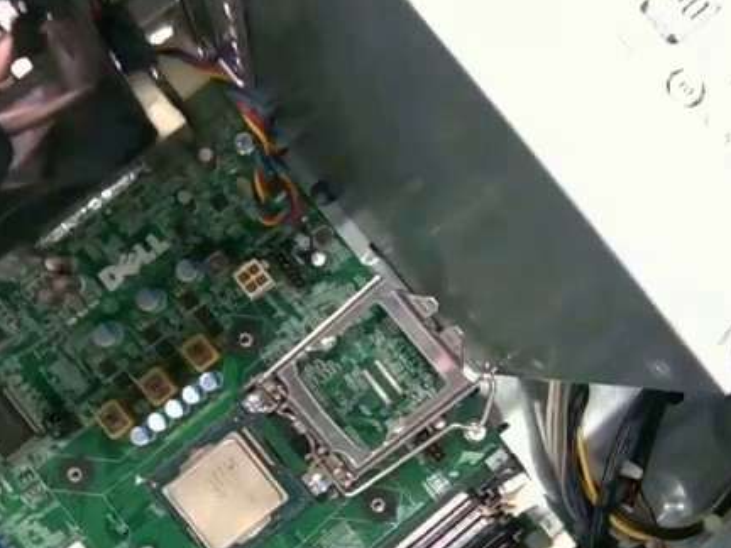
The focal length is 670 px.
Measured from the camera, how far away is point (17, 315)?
0.230 meters

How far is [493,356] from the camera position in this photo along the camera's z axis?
215mm

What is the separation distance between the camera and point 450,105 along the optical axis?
0.389ft

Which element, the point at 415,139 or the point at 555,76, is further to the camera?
the point at 415,139

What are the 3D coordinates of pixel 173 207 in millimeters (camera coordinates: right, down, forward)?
(-69, -24, 240)

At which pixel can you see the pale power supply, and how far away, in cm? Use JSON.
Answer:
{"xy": [616, 115], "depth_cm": 10.6}

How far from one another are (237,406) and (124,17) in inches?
5.26

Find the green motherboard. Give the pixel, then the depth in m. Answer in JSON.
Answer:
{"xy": [26, 352], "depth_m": 0.229}

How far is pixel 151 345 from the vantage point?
9.17 inches

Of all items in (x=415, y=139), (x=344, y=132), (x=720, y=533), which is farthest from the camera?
(x=720, y=533)

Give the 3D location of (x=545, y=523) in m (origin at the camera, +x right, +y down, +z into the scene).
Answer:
(0.062, 0.086, 0.226)

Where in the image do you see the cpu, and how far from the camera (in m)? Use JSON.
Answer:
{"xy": [222, 493], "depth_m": 0.224}

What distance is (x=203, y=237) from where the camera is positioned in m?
0.240

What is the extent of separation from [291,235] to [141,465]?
0.319 feet

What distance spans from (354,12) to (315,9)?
0.019m

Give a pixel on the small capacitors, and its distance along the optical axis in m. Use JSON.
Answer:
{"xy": [175, 408], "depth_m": 0.223}

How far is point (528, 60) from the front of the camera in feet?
0.348

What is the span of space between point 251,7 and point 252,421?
132 millimetres

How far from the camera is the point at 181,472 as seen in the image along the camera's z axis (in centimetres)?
22.5

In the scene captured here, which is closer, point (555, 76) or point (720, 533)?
point (555, 76)

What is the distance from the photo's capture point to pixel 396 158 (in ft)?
0.536
